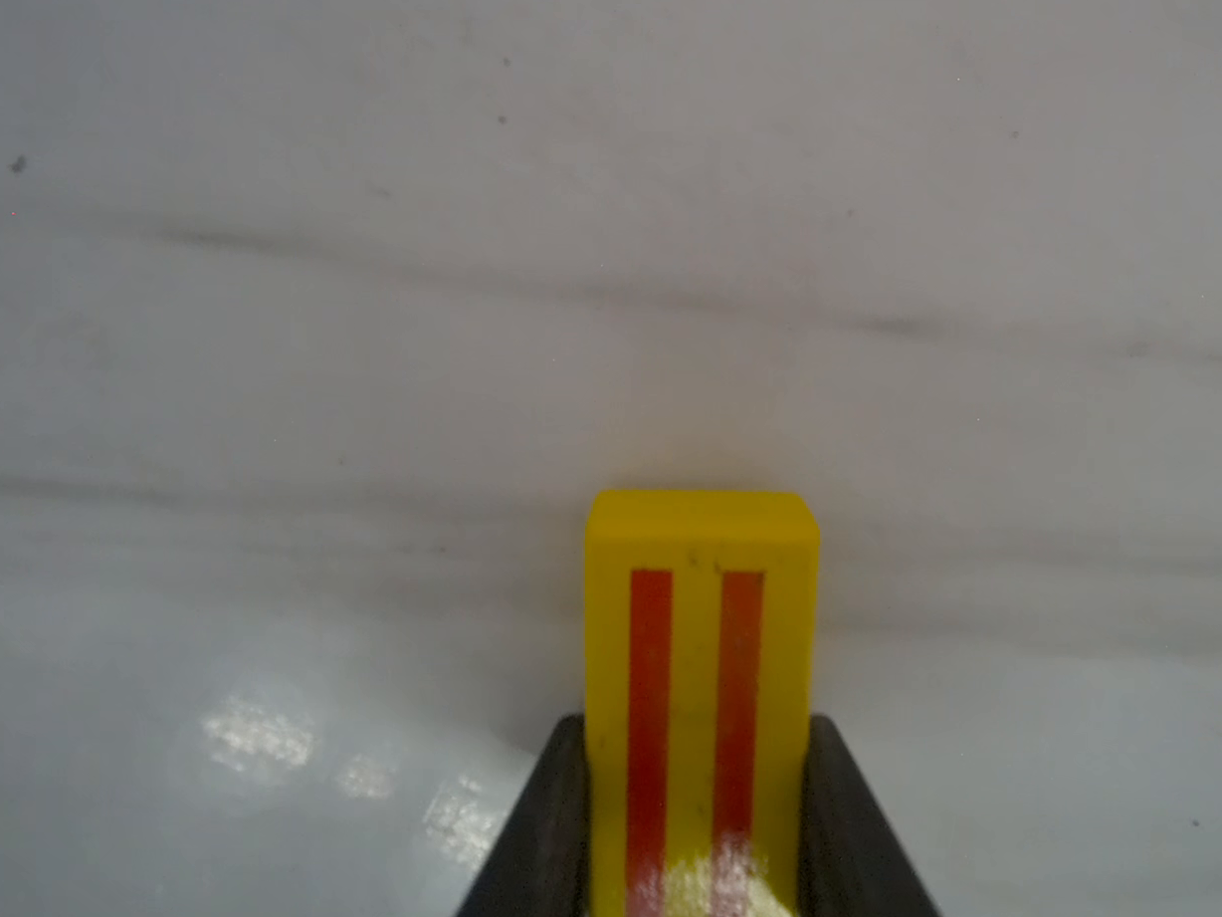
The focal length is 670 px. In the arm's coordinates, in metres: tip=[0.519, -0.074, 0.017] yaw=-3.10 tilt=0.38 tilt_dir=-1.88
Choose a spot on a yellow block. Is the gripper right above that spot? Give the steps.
Yellow block: pixel (700, 626)
Going straight down, the gripper lands at: (696, 757)
Offset right in the image ~ -0.002 m
Offset up in the image ~ 0.025 m
Image right, in the arm's axes = (cos(yaw), sin(yaw)) = (cos(-3.10), sin(-3.10)) = (-0.999, -0.042)
Image up, in the arm's axes = (-sin(yaw), cos(yaw)) = (0.042, -0.999)
Move = offset right * image right + offset up * image up = -0.002 * (-0.999, -0.042) + 0.025 * (0.042, -0.999) = (0.003, -0.025) m
Target = tip + move = (0.519, -0.074) + (0.003, -0.025) = (0.522, -0.099) m
Length of the move = sqrt(0.003**2 + (-0.025)**2) = 0.025 m
Lined up (within 0.02 m)? 0.025 >= 0.02, so no
